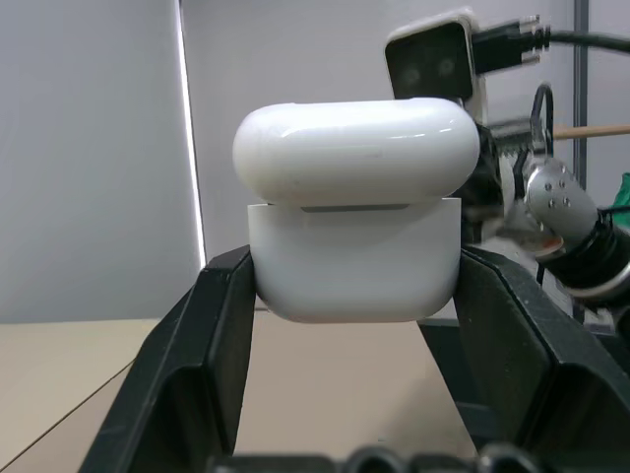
Query: the depth at the point at column 242, row 333? (in inches) Answer in a sentence.
Result: It's roughly 3.3 in from the lens.
Query: What's the z-distance of the point at column 567, row 360 from the camera? (in inches) Tell me briefly.
Result: Close to 2.3 in.
Query: does the point at column 183, row 324 sit further than 1.2 in away from the lens
Result: yes
Query: Who's farther from the camera here, the point at column 47, row 428 or the point at column 262, row 135? Answer in a sentence.
Result: The point at column 47, row 428 is farther.
Query: Give an estimate of the distance between the point at column 262, row 135 and the point at column 47, row 428. (in inches) Answer in a sentence.
Result: The distance is about 17.9 in.
